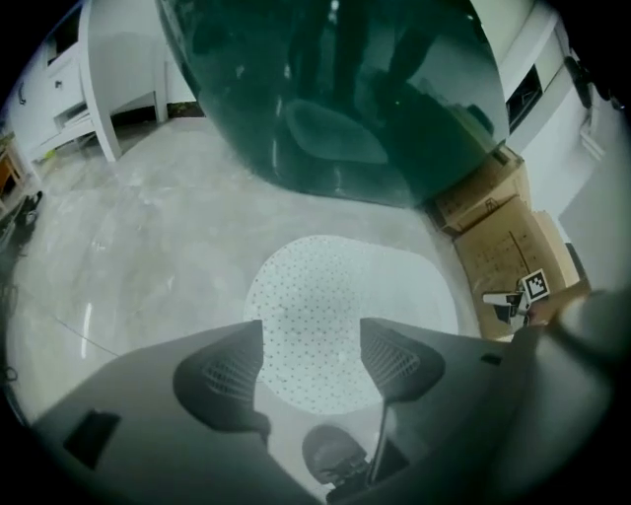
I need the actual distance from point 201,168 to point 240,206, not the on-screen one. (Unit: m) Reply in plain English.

It's about 0.219 m.

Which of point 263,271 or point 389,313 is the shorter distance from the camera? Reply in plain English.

That's point 263,271.

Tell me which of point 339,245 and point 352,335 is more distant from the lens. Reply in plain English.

The more distant is point 339,245.

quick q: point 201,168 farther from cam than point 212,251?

Yes

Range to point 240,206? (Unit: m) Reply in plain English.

0.333 m from the camera.

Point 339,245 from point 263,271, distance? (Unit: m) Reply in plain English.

My estimate is 0.198 m.

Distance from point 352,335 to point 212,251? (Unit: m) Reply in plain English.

About 0.317 m apart.

